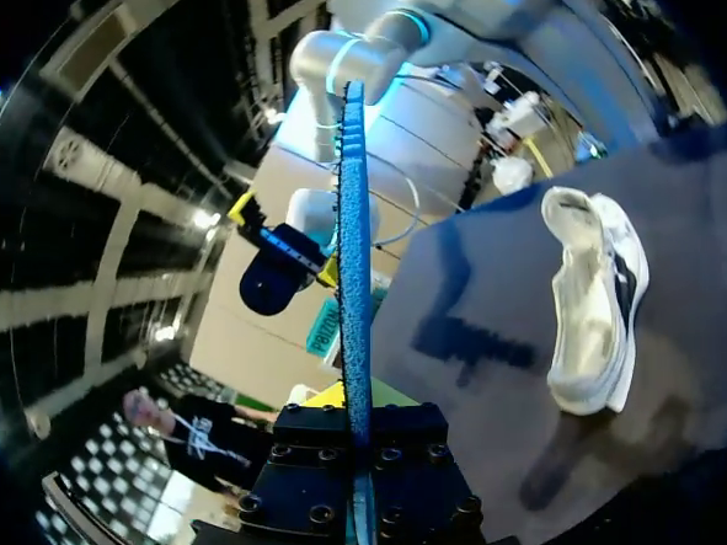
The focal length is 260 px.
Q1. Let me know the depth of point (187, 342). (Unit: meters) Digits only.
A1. 5.94

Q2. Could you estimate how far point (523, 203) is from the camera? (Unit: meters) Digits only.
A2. 0.49

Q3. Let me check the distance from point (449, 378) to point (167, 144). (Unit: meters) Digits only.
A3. 5.85

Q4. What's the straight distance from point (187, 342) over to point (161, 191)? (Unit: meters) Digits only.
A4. 4.19

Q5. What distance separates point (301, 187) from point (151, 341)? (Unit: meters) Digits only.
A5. 7.24

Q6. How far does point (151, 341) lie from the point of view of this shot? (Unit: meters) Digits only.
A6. 5.59

